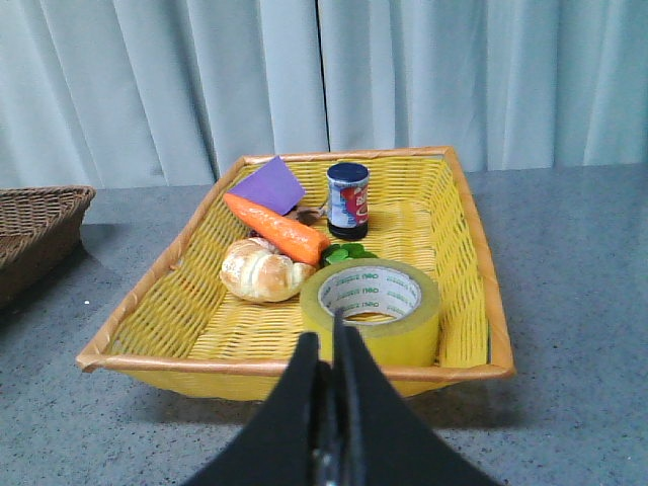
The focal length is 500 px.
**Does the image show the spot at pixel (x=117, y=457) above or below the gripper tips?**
Below.

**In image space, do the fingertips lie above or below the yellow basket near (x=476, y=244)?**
Below.

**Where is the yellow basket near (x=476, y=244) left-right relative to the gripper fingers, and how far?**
Right by 12.5 centimetres.

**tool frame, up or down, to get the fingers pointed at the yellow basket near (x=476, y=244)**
Down.

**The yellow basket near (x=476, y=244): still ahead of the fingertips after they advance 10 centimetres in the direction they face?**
Yes.

